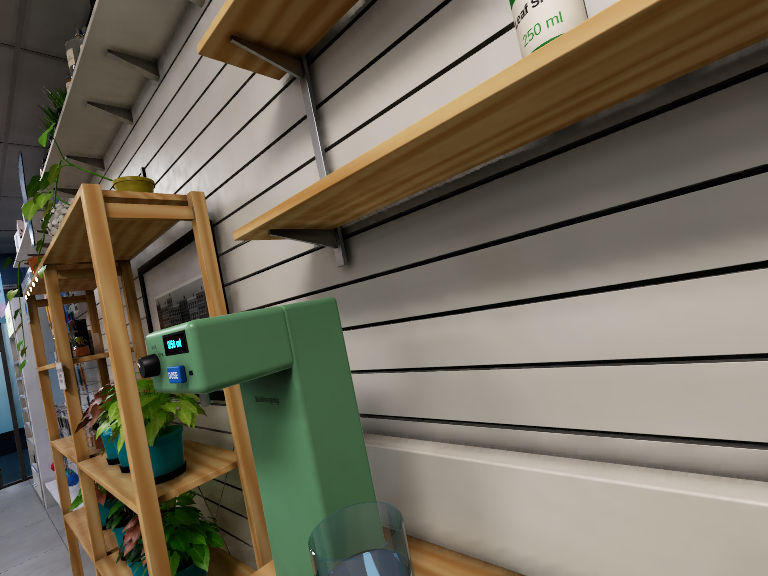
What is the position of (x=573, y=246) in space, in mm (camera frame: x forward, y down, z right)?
(534, -57, 261)

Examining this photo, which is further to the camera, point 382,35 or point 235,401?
point 235,401

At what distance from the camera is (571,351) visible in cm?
55.2

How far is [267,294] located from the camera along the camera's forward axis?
108.1cm

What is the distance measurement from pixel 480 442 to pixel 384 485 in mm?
228

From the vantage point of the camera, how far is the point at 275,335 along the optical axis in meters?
0.503

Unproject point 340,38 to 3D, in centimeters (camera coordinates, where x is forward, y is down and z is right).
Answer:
(78.5, -50.5, -8.8)

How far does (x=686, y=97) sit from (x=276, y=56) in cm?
72.4

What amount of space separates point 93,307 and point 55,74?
1.369m

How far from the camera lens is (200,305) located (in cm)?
136.2

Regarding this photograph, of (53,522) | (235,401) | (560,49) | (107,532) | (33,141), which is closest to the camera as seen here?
(560,49)

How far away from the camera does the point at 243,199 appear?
1.110 m

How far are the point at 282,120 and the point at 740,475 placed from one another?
1.033m

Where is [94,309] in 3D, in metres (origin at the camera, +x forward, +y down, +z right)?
(2.284, 0.127, -1.705)

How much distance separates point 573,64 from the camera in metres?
0.351

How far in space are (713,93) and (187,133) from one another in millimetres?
1386

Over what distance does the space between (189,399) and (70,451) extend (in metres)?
1.005

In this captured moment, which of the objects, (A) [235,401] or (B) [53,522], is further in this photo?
(B) [53,522]

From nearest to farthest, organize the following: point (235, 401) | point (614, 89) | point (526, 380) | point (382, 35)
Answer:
point (614, 89), point (526, 380), point (382, 35), point (235, 401)

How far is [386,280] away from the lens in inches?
30.50

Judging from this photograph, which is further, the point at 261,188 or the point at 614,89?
the point at 261,188

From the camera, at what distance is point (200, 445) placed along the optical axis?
4.566 ft

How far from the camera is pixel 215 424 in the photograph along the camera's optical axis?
1423 millimetres
